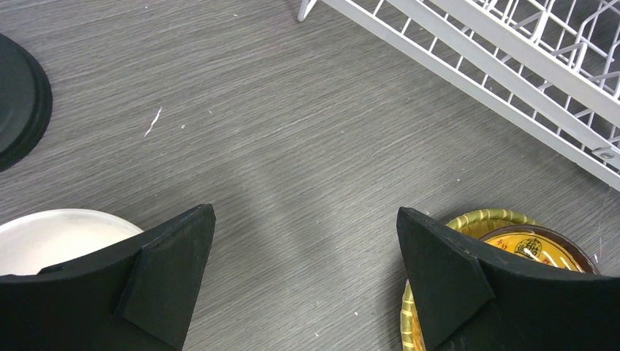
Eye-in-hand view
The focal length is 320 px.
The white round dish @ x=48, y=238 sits 5.6in from the gripper's fingertips.
